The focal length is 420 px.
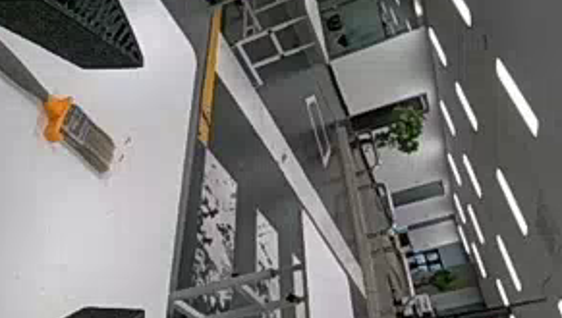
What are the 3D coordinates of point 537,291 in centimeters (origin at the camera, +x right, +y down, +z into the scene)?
(419.0, 217.6, 651.2)

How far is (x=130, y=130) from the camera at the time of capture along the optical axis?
64.6 cm

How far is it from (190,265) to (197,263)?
73 millimetres

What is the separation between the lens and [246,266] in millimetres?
2671

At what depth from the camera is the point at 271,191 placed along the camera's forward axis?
3.611 m

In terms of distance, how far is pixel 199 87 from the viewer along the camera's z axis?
2.841 m

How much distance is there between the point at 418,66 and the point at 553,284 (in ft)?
16.860

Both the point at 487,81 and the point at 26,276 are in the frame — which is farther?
the point at 487,81

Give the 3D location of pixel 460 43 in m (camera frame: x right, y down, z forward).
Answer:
(3.149, -2.024, 7.336)

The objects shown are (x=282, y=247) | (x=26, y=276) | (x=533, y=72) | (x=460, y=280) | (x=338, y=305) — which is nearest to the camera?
(x=26, y=276)

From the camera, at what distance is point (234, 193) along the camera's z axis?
284.9 centimetres

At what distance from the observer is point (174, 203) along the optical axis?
0.695 metres

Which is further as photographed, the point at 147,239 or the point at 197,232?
the point at 197,232

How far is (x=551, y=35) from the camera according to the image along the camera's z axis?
13.043 ft

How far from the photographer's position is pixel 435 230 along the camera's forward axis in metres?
12.348

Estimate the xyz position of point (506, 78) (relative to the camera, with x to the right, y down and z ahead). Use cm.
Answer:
(288.0, -103.1, 527.8)

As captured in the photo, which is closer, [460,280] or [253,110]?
[253,110]

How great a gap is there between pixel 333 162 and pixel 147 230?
6.624 m

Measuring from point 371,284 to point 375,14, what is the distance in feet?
17.599

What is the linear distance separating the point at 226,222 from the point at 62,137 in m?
2.143

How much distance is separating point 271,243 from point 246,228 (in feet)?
1.470

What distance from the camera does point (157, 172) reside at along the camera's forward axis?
67.5 centimetres

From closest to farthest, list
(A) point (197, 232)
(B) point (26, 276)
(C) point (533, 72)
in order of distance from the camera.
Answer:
(B) point (26, 276) < (A) point (197, 232) < (C) point (533, 72)
